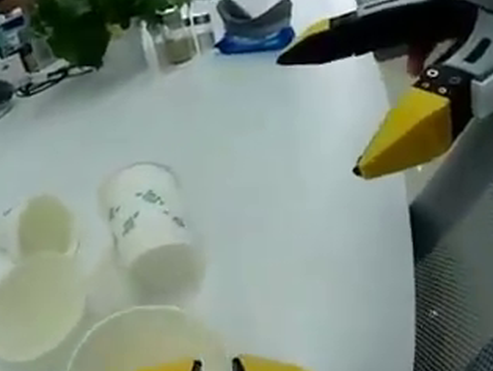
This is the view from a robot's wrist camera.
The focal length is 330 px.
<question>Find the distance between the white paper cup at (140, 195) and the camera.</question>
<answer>From the lens, the white paper cup at (140, 195) is about 24.2cm away.</answer>
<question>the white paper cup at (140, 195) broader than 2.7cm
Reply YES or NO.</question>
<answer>YES</answer>
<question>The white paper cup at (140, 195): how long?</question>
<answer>The longest measurement of the white paper cup at (140, 195) is around 10.7cm.</answer>
